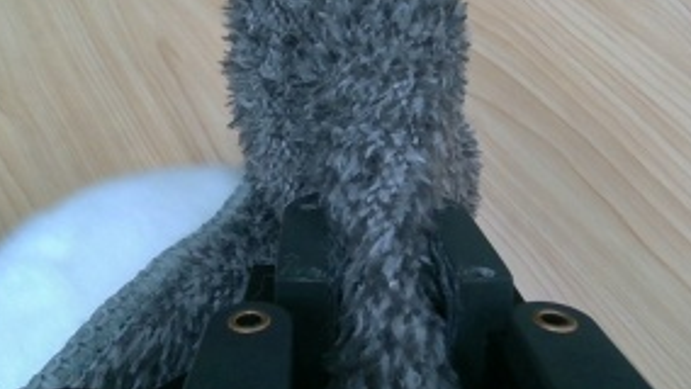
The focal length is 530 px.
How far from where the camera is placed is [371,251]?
0.082 metres

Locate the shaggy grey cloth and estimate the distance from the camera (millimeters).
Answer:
(349, 74), 107 millimeters

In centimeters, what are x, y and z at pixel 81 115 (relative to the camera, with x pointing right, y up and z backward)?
(-14.0, 4.2, -27.6)

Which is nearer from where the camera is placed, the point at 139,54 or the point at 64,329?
the point at 64,329

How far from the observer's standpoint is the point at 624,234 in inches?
8.77

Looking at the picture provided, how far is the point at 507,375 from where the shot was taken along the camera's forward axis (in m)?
0.070

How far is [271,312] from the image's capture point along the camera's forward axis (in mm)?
72

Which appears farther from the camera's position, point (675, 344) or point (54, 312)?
point (675, 344)

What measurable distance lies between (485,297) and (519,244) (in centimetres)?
15.9

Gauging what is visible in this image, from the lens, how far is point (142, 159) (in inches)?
10.26

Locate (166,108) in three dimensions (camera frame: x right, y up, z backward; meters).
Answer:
(-0.093, 0.045, -0.273)

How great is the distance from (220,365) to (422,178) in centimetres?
4.6

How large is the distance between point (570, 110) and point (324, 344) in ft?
0.699

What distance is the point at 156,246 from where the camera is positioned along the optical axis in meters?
0.113

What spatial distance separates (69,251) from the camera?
0.125 metres

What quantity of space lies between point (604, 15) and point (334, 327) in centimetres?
26.0

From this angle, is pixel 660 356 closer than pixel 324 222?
No

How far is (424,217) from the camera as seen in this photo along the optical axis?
8.8 centimetres
